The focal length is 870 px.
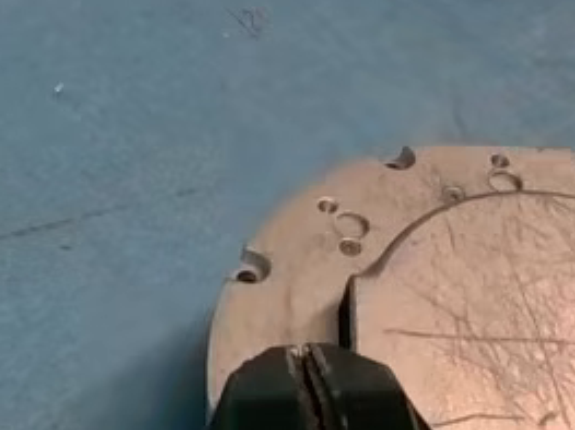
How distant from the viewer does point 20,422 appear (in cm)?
13.2

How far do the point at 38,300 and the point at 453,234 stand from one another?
71mm

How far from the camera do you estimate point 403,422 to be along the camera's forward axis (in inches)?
3.04

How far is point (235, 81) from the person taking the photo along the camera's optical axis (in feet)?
0.676

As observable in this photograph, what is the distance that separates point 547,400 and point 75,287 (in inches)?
3.29

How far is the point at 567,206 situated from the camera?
0.436 ft

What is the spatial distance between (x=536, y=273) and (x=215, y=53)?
11.2cm

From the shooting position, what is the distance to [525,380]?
109 mm

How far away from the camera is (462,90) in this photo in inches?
9.84

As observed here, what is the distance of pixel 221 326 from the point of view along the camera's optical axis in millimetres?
115

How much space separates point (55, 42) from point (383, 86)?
8.8 centimetres

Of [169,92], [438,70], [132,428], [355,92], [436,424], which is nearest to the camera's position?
[436,424]

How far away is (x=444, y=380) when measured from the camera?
0.108 metres

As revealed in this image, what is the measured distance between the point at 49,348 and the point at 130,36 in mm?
87

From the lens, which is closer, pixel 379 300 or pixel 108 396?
pixel 379 300

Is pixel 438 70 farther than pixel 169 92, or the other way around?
pixel 438 70

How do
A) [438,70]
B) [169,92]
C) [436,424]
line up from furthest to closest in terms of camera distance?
[438,70]
[169,92]
[436,424]

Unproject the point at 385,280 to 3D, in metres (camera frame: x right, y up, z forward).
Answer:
(0.013, -0.009, 0.118)

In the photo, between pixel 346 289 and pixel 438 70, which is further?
pixel 438 70

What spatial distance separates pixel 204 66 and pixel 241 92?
0.035 feet

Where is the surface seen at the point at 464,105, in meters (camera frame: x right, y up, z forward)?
(0.049, 0.030, 0.245)

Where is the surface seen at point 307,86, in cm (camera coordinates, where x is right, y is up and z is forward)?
(0.5, 3.2, 21.7)

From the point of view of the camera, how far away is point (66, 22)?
7.66 inches
